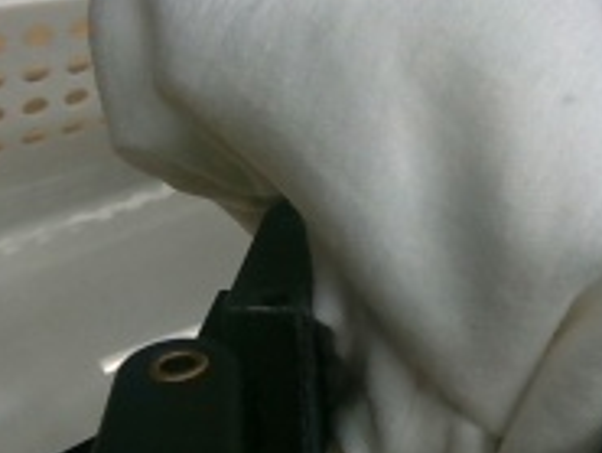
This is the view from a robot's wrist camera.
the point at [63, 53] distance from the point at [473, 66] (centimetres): 21
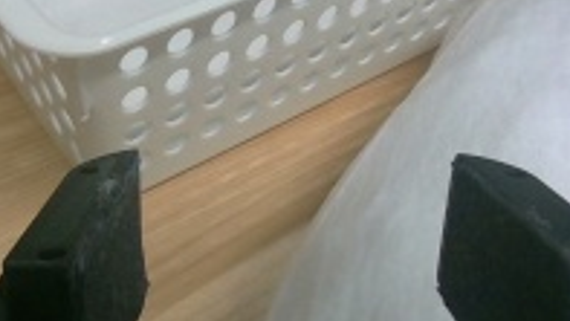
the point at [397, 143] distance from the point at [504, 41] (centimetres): 5
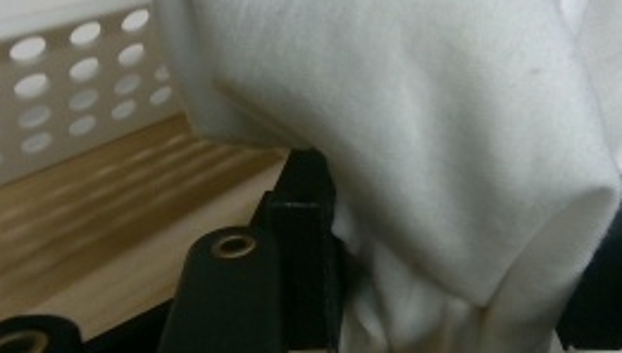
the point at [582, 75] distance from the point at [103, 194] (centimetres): 18
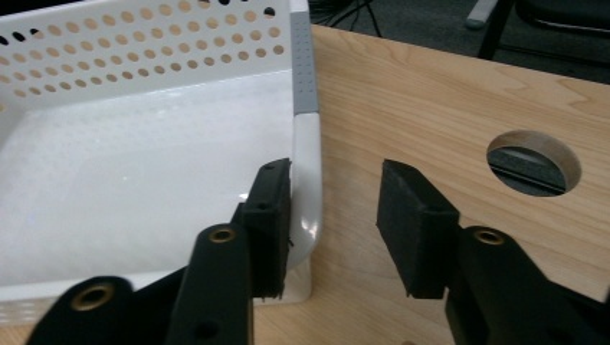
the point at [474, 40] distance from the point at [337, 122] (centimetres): 131
